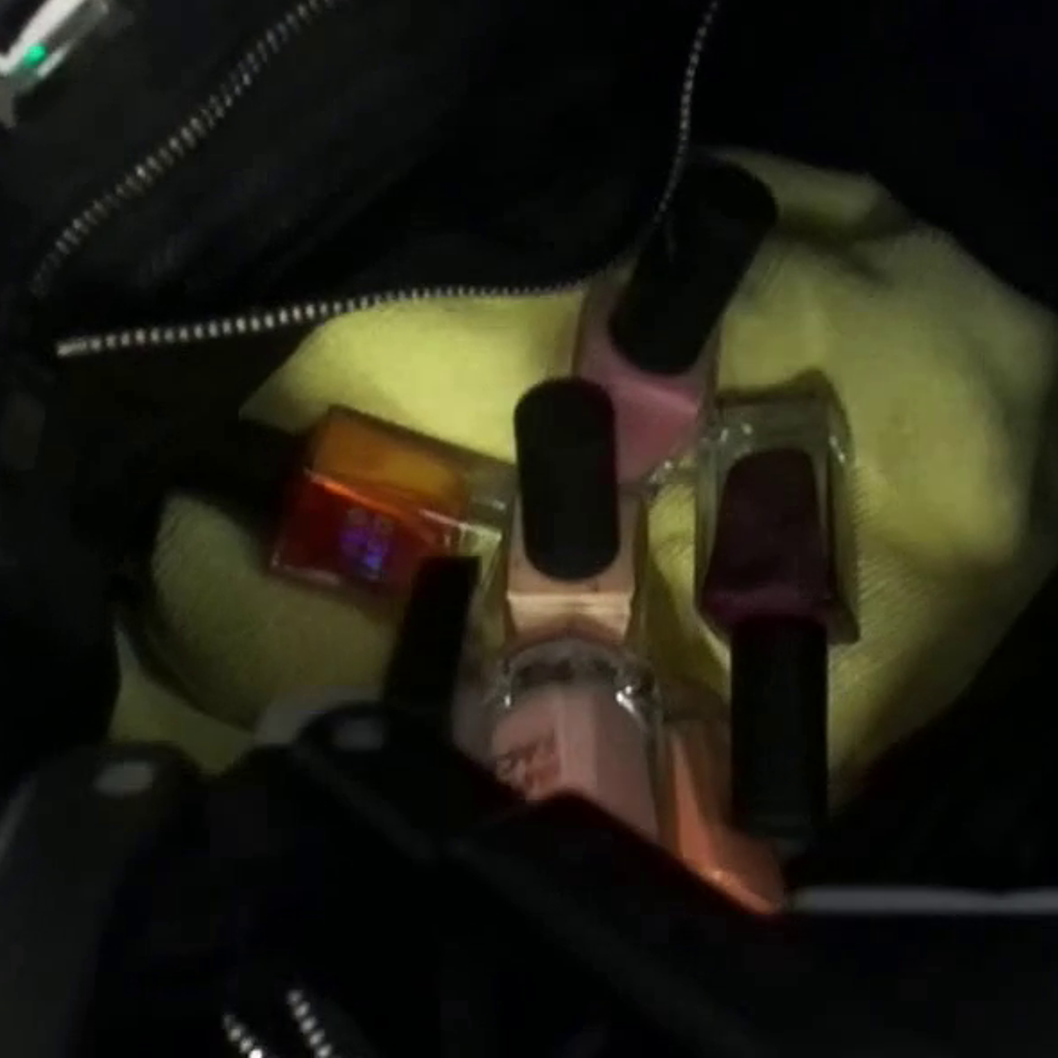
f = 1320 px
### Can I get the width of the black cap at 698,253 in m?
0.018 m.

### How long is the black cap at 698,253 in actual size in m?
0.039 m.

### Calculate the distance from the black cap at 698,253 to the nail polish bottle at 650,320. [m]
0.016 m.

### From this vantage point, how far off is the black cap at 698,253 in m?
0.219 m.

